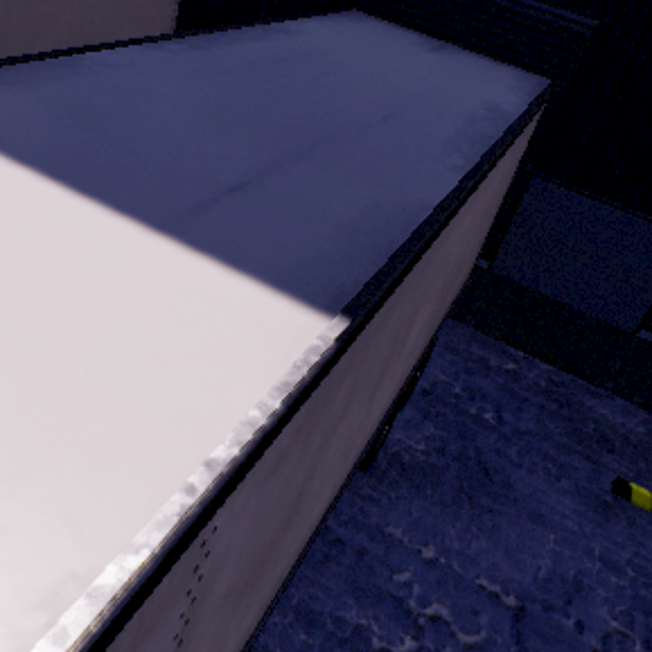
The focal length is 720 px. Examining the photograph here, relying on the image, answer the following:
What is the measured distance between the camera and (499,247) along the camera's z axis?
9709mm

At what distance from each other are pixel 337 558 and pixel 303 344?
500 centimetres

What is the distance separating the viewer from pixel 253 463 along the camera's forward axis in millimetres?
2356

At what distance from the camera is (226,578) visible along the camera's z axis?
9.66 feet

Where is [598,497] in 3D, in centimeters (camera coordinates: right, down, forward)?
(319, 196, 894)

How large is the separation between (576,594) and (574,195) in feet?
14.9

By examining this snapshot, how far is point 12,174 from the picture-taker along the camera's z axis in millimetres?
3038

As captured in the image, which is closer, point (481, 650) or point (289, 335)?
point (289, 335)

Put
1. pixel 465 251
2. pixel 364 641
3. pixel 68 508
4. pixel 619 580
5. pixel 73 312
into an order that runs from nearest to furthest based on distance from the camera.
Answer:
pixel 68 508 < pixel 73 312 < pixel 364 641 < pixel 465 251 < pixel 619 580

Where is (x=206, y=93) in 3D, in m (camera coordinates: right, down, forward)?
(-0.80, -1.56, 4.64)

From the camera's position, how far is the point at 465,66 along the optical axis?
304 inches

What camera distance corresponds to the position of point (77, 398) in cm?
210

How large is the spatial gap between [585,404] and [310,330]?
8.57m

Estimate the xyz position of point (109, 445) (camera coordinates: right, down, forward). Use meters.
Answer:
(-0.60, 0.32, 1.99)

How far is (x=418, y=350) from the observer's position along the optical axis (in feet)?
23.6

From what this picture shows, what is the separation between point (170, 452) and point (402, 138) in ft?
11.5

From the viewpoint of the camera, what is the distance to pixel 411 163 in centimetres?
460

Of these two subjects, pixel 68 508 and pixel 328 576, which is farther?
pixel 328 576

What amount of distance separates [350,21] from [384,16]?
3.44 ft

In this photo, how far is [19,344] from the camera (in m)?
2.21

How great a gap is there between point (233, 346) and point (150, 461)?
62 cm

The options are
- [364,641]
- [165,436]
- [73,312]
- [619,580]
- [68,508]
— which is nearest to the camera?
[68,508]
